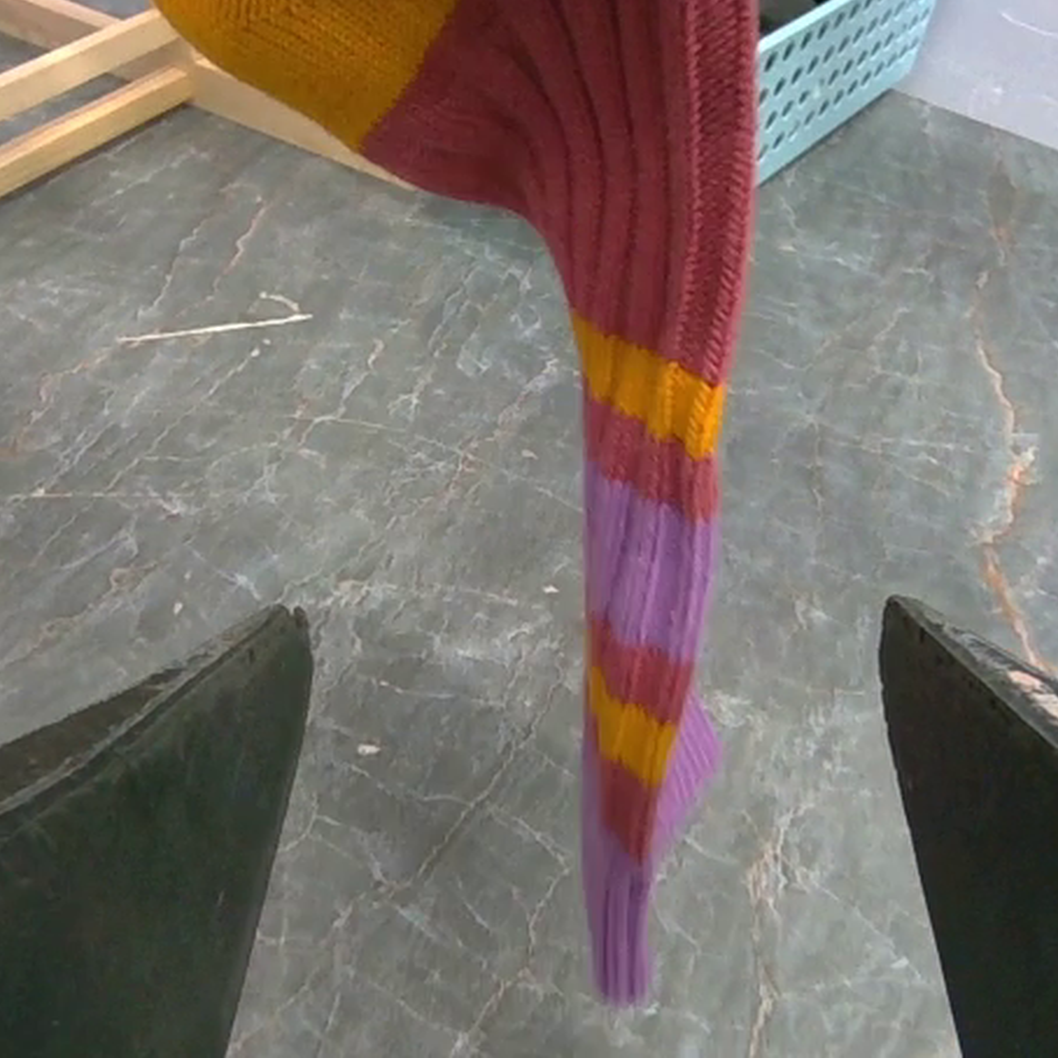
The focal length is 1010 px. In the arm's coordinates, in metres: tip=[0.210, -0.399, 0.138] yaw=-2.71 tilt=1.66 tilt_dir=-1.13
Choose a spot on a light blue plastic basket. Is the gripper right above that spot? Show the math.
Light blue plastic basket: at (835, 57)
Spot straight below the gripper: (562, 949)
Error right in the picture ~ 0.112 m
Error up in the picture ~ 0.375 m
Picture right, in the arm's axes = (cos(yaw), sin(yaw)) = (cos(-2.71), sin(-2.71)) = (-0.908, -0.418)
Picture up, in the arm's axes = (-sin(yaw), cos(yaw)) = (0.418, -0.908)
Move = error right * picture right + error up * picture up = 0.112 * (-0.908, -0.418) + 0.375 * (0.418, -0.908) = (0.055, -0.387) m
New position = tip + move = (0.210, -0.399) + (0.055, -0.387) = (0.265, -0.786) m
Distance to move = sqrt(0.055**2 + (-0.387)**2) = 0.391 m
Lined up (within 0.02 m)? 0.391 >= 0.02, so no
